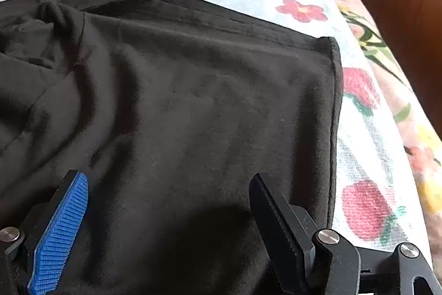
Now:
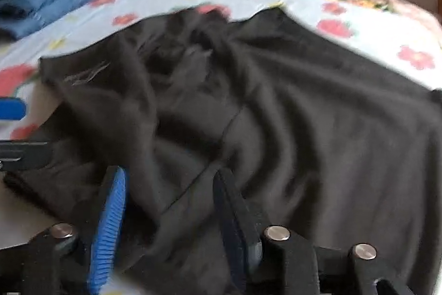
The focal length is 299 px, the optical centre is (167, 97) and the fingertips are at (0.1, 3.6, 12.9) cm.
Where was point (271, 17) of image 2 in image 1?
out of view
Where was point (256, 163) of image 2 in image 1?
[67, 130]
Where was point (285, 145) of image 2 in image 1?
[102, 108]
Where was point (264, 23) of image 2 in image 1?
out of view
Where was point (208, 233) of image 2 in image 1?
out of view
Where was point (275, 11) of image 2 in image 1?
out of view
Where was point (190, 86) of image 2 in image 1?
[19, 59]
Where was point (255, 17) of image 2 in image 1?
out of view
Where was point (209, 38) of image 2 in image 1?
[53, 9]
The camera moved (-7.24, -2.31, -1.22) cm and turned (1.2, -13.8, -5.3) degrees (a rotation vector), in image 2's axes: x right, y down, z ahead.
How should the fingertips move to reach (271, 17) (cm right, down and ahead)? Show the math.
Same point in image 1: out of view, so can't triangulate
Depth: about 30.0 cm
Right of the camera: about 11.2 cm
Down from the camera: about -8.6 cm
Offset = (right, down, depth) - fingertips = (11.2, -8.6, 30.0) - (0.1, 3.6, 12.9) = (11.1, -12.2, 17.1) cm
Between the fingers? no
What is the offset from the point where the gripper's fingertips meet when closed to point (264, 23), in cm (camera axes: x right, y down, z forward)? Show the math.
Same point in image 1: out of view, so can't triangulate
Depth: about 29.9 cm
Right of the camera: about 10.3 cm
Down from the camera: about -7.9 cm
Offset = (right, down, depth) - fingertips = (10.3, -7.9, 29.9) - (0.1, 3.6, 12.9) = (10.2, -11.5, 17.0) cm
Between the fingers? no
